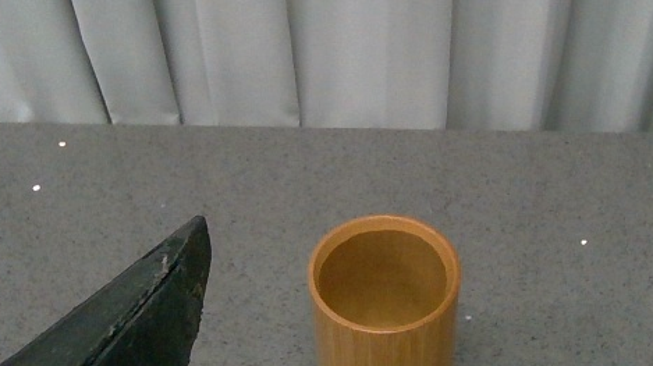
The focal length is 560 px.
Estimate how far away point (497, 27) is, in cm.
60.0
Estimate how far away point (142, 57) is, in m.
0.597
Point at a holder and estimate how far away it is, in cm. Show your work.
Pixel: (383, 330)
Opposite edges: (315, 324), (455, 324)
Size in pixels = 455 − 315 = 140 px
Actual size ≈ 7.0 cm
Depth = focal length × actual size / size in pixels = 560 × 7.0 / 140 = 28.0 cm
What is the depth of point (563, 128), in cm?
70.0
